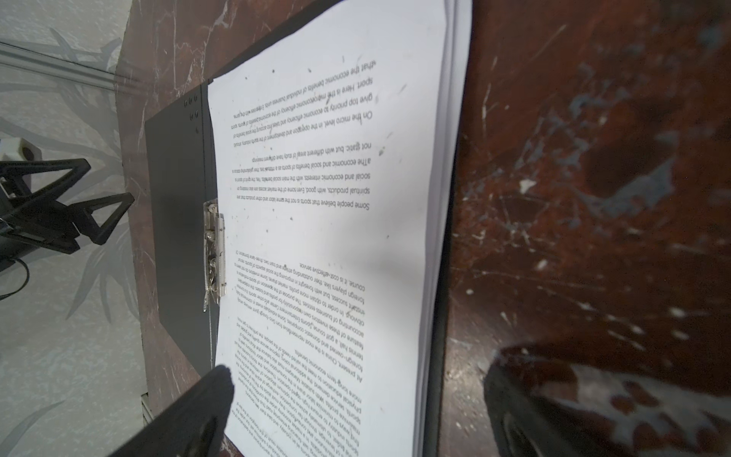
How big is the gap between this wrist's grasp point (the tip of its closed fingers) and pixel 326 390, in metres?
0.072

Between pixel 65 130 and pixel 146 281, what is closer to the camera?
pixel 146 281

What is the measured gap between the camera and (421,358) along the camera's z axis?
0.356 ft

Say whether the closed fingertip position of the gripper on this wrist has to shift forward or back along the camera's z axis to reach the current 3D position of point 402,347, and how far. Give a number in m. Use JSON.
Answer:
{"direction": "forward", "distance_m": 0.020}

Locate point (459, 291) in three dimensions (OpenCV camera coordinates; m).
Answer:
(0.041, 0.022, 0.101)

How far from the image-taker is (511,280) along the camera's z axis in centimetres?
8.9

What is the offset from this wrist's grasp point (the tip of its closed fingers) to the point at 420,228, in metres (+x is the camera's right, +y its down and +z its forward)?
(0.027, -0.051, 0.010)

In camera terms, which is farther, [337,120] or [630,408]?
[337,120]

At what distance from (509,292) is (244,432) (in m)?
0.255

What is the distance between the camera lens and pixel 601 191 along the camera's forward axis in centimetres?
7.3

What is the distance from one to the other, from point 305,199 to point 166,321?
15.93 inches

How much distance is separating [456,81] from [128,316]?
83.8cm

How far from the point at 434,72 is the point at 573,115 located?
0.154 feet

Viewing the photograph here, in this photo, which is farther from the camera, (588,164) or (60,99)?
(60,99)

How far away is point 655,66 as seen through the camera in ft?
0.214

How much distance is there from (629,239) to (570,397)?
0.159 ft

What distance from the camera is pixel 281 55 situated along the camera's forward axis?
162mm

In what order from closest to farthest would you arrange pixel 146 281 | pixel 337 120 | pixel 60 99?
pixel 337 120, pixel 146 281, pixel 60 99

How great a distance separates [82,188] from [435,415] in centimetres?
83.5

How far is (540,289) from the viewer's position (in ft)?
0.274

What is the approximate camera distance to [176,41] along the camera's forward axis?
0.294 meters

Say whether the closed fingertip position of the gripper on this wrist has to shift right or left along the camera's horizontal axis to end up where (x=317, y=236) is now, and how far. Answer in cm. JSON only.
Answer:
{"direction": "left", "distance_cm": 2.1}

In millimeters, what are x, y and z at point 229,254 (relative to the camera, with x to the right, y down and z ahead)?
(-113, 20, 231)

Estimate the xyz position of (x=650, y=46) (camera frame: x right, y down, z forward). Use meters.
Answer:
(0.075, -0.044, 0.066)

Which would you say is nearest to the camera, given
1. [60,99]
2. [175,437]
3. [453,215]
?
[175,437]

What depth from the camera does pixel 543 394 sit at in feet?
0.279

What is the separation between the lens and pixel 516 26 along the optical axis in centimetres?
8.3
